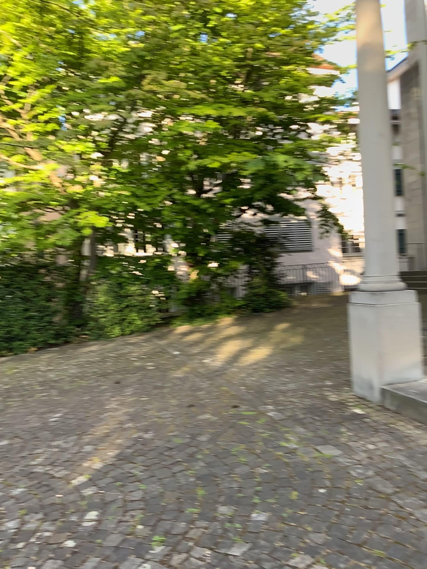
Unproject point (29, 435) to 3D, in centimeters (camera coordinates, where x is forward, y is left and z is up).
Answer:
(405, 157, -135)

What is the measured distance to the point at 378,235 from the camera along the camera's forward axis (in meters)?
3.98

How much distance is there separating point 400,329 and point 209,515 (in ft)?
7.75

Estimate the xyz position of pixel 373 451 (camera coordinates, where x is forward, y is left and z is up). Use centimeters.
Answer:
(293, -100, -107)

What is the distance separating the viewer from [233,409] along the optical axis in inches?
159

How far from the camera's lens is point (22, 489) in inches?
115

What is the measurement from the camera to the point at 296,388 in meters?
4.46

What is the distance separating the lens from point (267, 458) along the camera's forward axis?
2967 mm

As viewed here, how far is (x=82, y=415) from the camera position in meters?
4.39

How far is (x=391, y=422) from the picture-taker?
3414mm

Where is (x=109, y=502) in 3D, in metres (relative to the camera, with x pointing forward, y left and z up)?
(2.61, 0.57, -1.23)

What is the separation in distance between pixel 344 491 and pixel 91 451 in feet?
6.02

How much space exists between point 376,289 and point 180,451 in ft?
6.87

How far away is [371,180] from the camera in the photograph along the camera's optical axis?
399 cm

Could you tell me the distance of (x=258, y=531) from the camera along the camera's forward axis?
7.20 ft

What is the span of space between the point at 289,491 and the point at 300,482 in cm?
12
